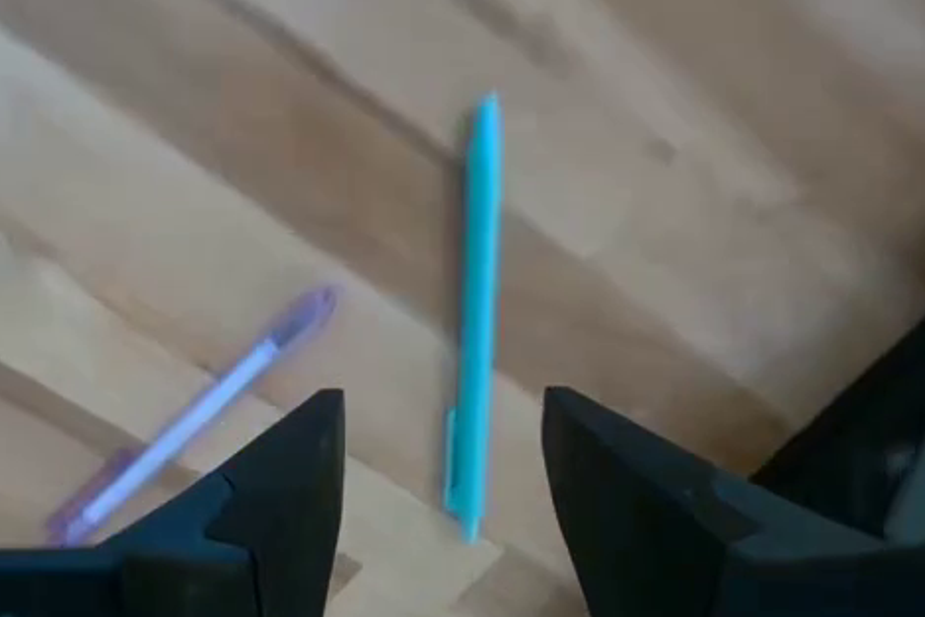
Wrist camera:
Query: distance gripper fingertips→the light blue pen @ (468, 414)?
(A) 0.105 metres (B) 0.055 metres
Result: A
Query: What is the vertical displacement of the purple pen @ (99, 499) from the gripper axis in the end effector's frame?
(A) up: 0.083 metres (B) down: 0.083 metres
Result: B
Query: What is the forward (approach-axis) distance from the jaw tips to the purple pen @ (99, 499)?
(A) 0.524 metres (B) 0.084 metres (C) 0.155 metres (D) 0.285 metres
Result: B
Query: How far left or right of the fingertips is the purple pen @ (99, 499)?
(A) left: 0.111 metres (B) right: 0.111 metres
Result: A
